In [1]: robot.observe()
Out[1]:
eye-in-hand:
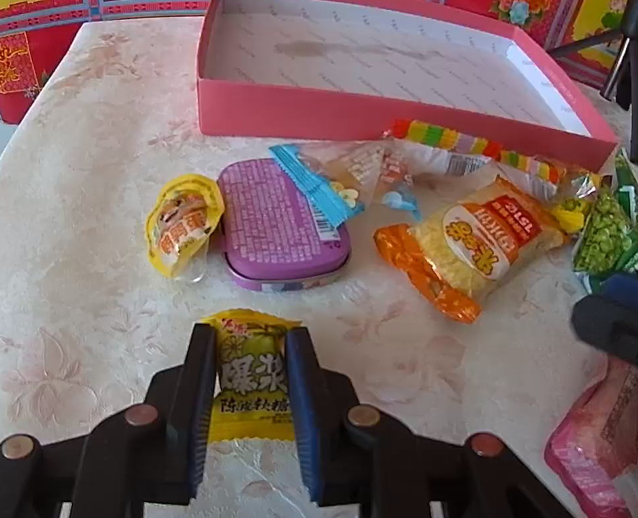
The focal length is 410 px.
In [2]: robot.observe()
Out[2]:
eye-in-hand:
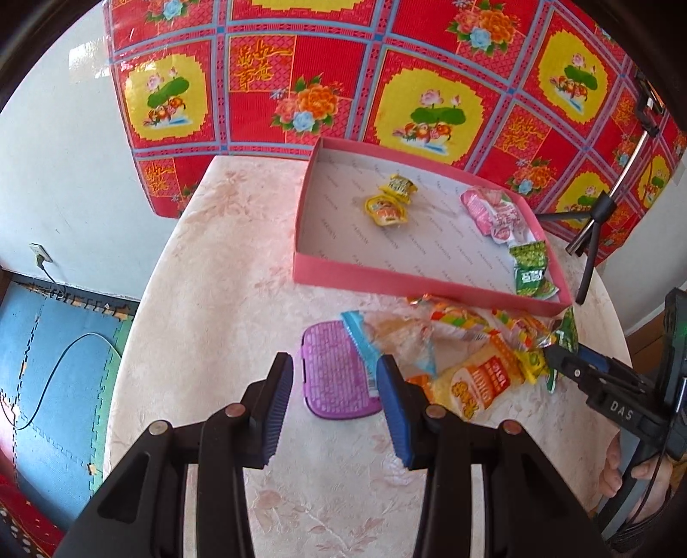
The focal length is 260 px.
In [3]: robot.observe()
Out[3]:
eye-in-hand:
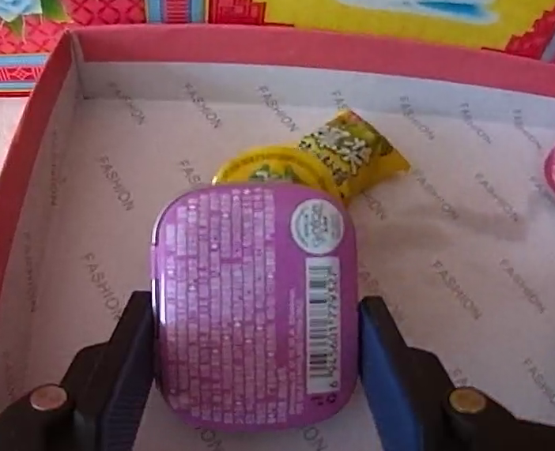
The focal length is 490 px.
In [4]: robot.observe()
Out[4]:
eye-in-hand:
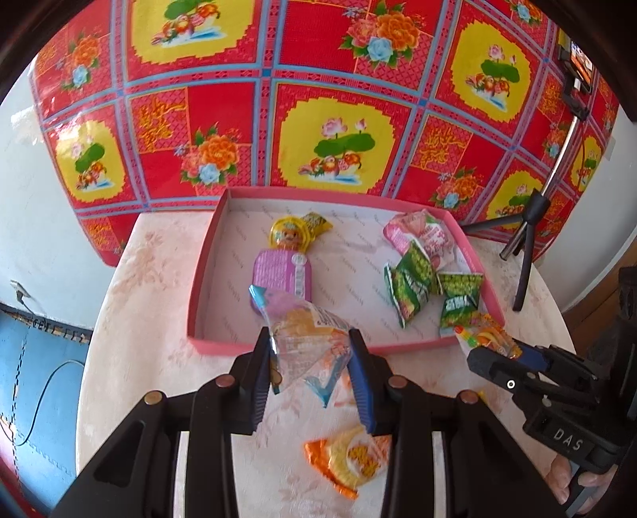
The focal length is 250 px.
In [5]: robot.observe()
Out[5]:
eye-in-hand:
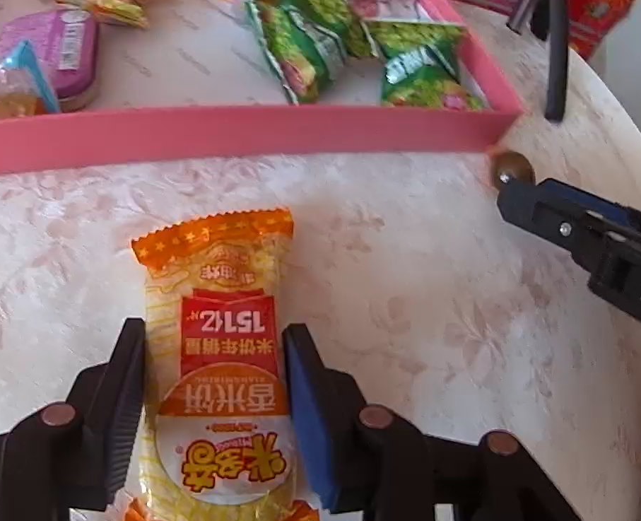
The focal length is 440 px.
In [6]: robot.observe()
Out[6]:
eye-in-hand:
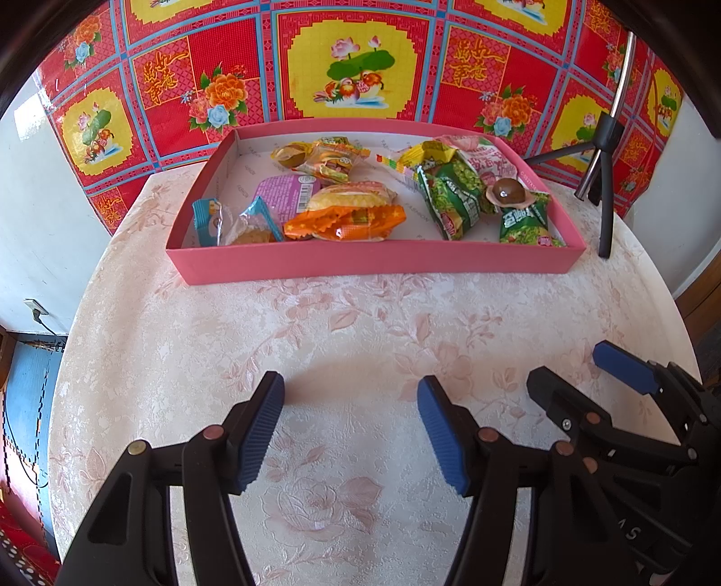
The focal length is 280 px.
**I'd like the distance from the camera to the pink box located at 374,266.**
I'd say 15.1 cm.

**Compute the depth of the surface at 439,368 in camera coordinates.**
13.1 cm.

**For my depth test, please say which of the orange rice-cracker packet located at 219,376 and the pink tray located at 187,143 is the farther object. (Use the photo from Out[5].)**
The pink tray sits farther back.

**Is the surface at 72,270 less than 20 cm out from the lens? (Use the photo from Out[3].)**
yes

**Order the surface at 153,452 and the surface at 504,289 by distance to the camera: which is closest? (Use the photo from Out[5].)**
Going with the surface at 153,452.

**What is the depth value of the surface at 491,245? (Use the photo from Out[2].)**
It's about 24.8 cm away.

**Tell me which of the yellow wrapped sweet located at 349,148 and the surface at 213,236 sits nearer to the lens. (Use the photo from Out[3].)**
The surface at 213,236, by the look of it.

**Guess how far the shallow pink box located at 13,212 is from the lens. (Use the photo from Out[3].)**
It's about 11.4 cm away.

